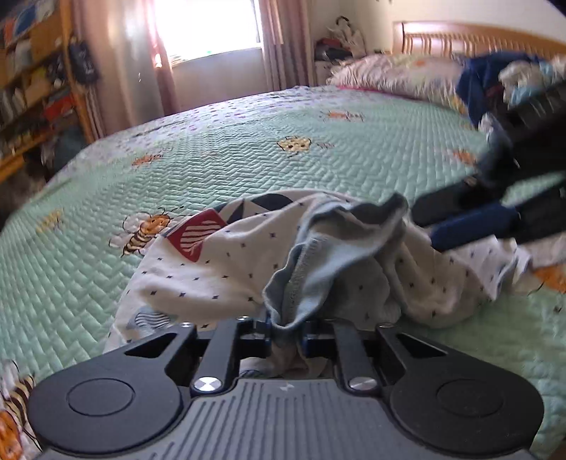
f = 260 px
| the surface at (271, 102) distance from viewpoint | 43.6 inches |
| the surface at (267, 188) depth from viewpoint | 16.0 inches |
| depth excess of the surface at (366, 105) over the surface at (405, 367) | 32.2 inches |
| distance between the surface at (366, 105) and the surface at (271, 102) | 17.9 inches |
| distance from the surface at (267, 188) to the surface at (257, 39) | 93.8 inches |
